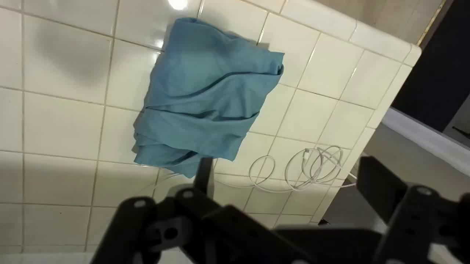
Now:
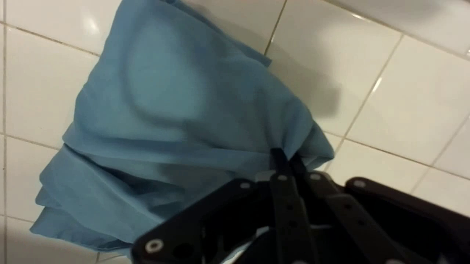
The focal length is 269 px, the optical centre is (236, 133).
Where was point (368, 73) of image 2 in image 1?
[306, 52]
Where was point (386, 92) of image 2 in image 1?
[315, 62]
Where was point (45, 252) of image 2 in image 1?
[121, 183]
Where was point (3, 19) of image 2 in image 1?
[113, 35]
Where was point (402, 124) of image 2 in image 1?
[323, 78]
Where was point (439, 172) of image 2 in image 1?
[343, 102]
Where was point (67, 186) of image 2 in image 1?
[161, 127]
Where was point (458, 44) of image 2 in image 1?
[345, 36]
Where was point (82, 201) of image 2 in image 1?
[170, 134]
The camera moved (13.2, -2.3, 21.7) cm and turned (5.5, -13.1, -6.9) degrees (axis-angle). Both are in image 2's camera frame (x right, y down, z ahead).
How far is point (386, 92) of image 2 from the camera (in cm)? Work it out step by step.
Match in image 1: (315, 62)
Lens distortion: small
Without the rotation = (315, 62) rotated by (-5.5, 13.1, 6.9) degrees = (393, 98)
Parallax in x = 393 - 386 = 7 px, too small to triangulate
Estimated depth ≈ 26.9 cm
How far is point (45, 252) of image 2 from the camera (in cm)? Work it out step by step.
Match in image 1: (121, 183)
Lens distortion: small
Without the rotation = (121, 183) rotated by (-5.5, 13.1, 6.9) degrees = (180, 196)
Parallax in x = 180 - 45 = 135 px
Pixels from centre = 180 - 236 = -56 px
Depth = (focal length · move right - pixels from centre · move ahead) / parallax = (269 · 13.2 - (-56) · 21.7) / 135 = (3550.8 - (-1215.2)) / 135 = 4766 / 135 = 35.3 cm
